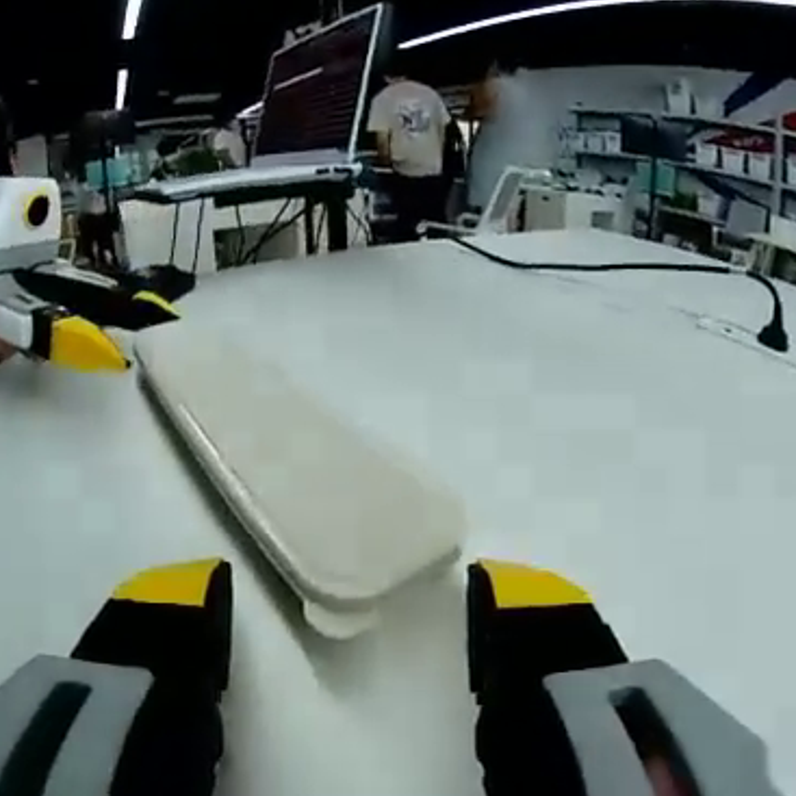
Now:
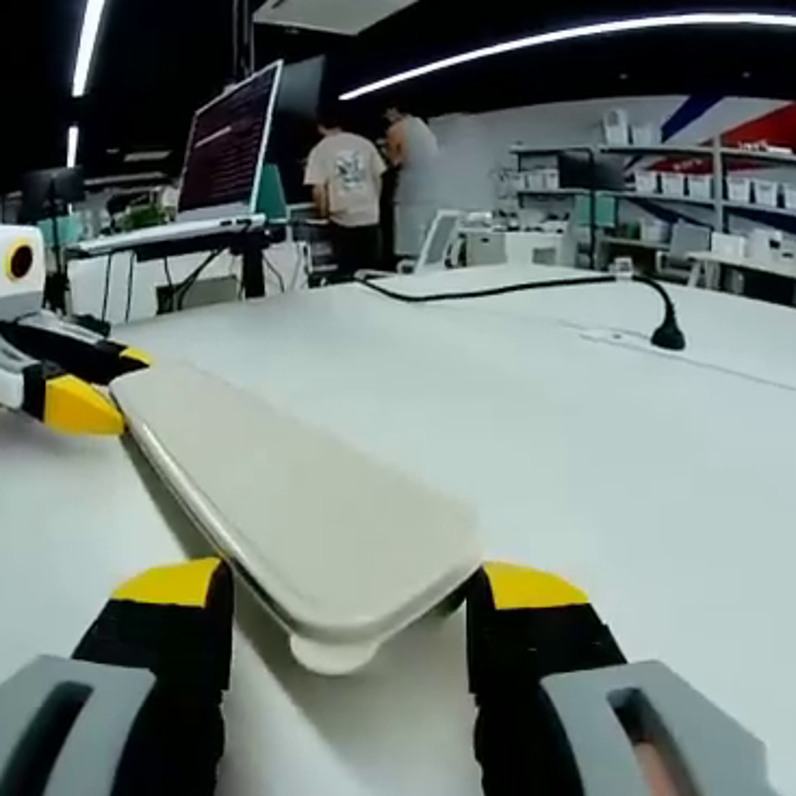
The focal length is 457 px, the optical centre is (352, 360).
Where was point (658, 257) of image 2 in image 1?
[714, 232]
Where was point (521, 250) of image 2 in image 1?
[580, 212]
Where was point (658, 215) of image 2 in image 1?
[716, 190]
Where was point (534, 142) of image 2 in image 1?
[595, 103]
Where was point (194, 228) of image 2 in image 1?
[284, 175]
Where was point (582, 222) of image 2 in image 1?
[641, 189]
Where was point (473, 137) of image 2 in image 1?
[534, 93]
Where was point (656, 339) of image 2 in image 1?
[761, 338]
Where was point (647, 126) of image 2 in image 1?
[710, 99]
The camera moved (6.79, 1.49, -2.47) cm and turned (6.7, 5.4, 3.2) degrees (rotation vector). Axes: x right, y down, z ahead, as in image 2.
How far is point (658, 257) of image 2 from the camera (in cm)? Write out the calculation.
In image 1: (714, 232)
Lens distortion: too large to triangulate
Depth ~ 379.3 cm
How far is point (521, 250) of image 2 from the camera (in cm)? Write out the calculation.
In image 1: (580, 212)
Lens distortion: too large to triangulate
Depth ~ 315.8 cm
